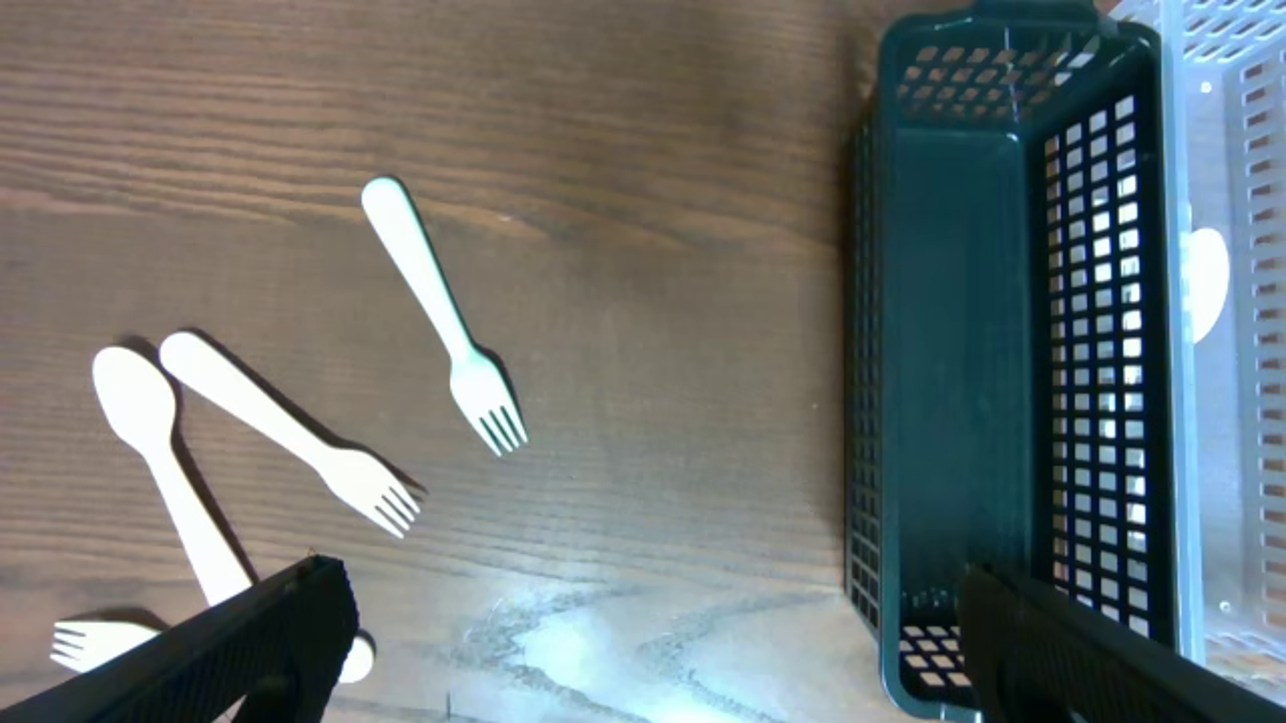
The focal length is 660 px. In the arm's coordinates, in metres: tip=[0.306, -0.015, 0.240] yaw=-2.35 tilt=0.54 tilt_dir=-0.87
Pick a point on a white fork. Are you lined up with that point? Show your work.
White fork: pixel (479, 390)
Where the gripper would land: (620, 465)
Offset right in the picture: about -0.075 m
Offset up in the picture: about 0.039 m
Picture right, in the arm's axes = (cos(yaw), sin(yaw)) = (cos(-2.35), sin(-2.35)) = (-0.703, -0.711)
Picture up, in the arm's axes = (-sin(yaw), cos(yaw)) = (0.711, -0.703)
Move = offset right * picture right + offset up * picture up = -0.075 * (-0.703, -0.711) + 0.039 * (0.711, -0.703) = (0.080, 0.026) m
Goal = tip + move = (0.306, -0.015) + (0.080, 0.026) = (0.386, 0.011) m
Length of the move = sqrt(0.080^2 + 0.026^2) = 0.084 m
Lined up (within 0.02 m)? 0.084 >= 0.02, so no
